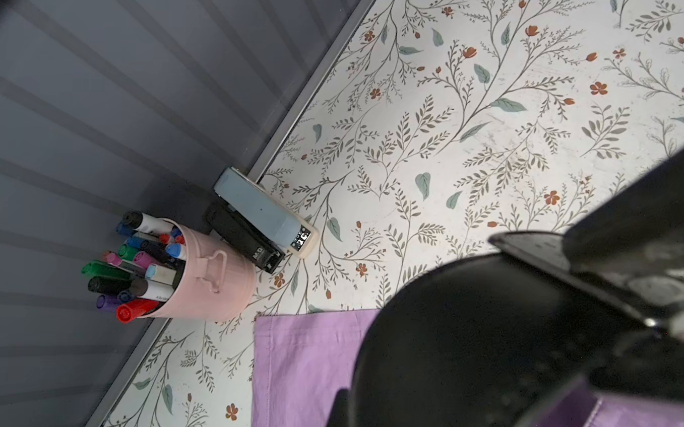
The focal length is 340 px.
Out of point (208, 417) and point (571, 176), which is closer in? Answer in a sentence.
Comparing point (208, 417) and point (571, 176), the smaller distance from the camera belongs to point (571, 176).

Distance of point (11, 239) from the lens? Answer in a sentence.
Point (11, 239) is at a depth of 13.0 in.

What's the depth to point (643, 24)? Answer in a sentence.
Looking through the camera, point (643, 24) is about 14.0 in away.

What's the depth to point (380, 289)? Answer in a sentence.
Point (380, 289) lies at roughly 14.7 in from the camera.

Estimate the distance from the camera to point (22, 306). Answer in a sentence.
In this image, the depth of point (22, 306) is roughly 14.2 in.

Distance, point (643, 24) to point (208, 417)? Answer in a sentence.
In the real scene, point (643, 24) and point (208, 417) are separated by 25.3 in, point to point.

